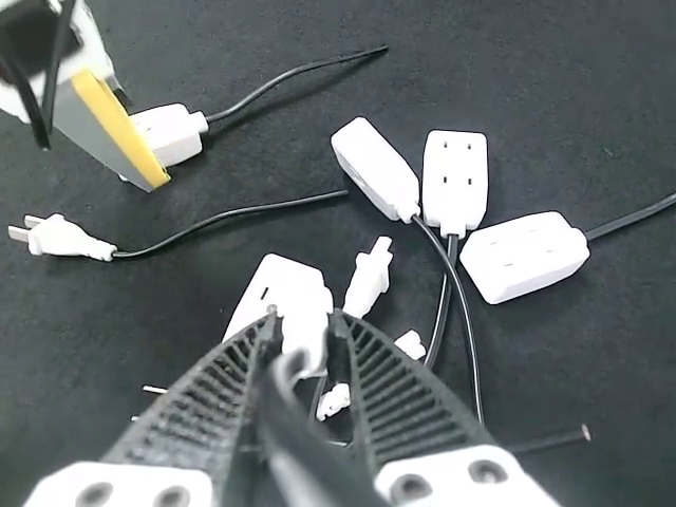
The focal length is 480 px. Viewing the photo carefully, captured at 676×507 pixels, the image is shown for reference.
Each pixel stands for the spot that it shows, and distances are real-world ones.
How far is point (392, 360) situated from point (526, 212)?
0.510ft

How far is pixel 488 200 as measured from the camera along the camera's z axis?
24.0 centimetres

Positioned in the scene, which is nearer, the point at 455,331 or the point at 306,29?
the point at 455,331

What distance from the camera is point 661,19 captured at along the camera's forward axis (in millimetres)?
289

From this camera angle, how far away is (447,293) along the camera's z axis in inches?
8.53

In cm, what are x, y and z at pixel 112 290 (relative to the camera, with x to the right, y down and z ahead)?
(-10.8, 2.1, 23.6)

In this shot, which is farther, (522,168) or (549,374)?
(522,168)

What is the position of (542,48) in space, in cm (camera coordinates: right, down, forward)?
(12.4, -11.8, 28.5)

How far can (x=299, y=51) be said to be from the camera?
0.992ft

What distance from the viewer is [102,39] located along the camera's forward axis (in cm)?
32.6

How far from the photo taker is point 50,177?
27.3cm

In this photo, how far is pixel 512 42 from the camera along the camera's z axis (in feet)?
0.949

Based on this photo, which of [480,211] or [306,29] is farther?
[306,29]

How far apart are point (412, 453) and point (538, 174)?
0.651 feet

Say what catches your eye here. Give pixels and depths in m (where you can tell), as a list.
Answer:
- black cord (290, 406)
- white plug (370, 277): 0.206 m

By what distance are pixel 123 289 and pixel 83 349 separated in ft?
0.104

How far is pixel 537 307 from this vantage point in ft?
0.698

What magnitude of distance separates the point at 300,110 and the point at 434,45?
93 millimetres
